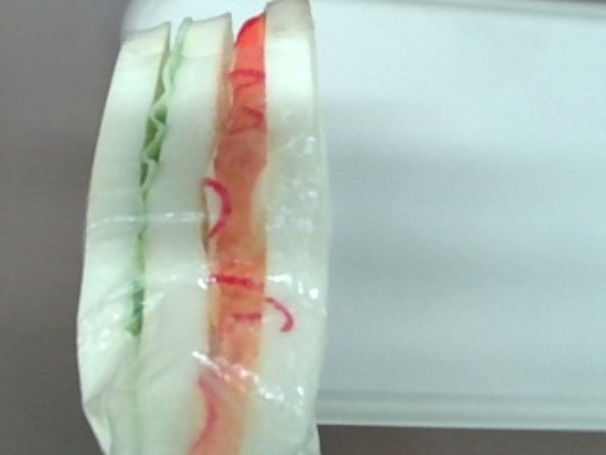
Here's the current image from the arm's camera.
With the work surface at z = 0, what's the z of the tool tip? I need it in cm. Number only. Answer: 26.9
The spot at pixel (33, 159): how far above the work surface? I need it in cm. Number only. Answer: 0.0
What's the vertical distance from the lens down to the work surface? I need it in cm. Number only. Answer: 41.3
